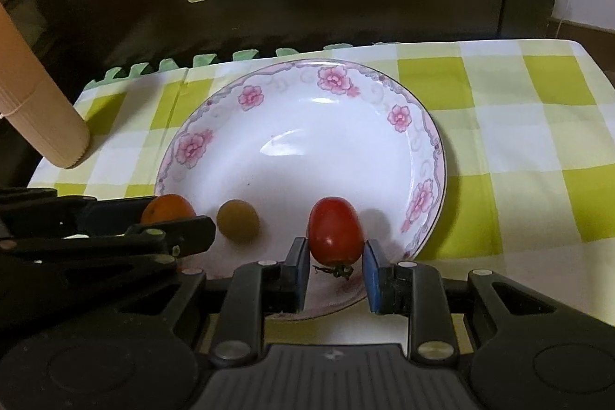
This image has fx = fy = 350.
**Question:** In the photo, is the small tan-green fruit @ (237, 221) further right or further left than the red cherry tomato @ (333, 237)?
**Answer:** left

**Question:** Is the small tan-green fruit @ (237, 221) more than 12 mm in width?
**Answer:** yes

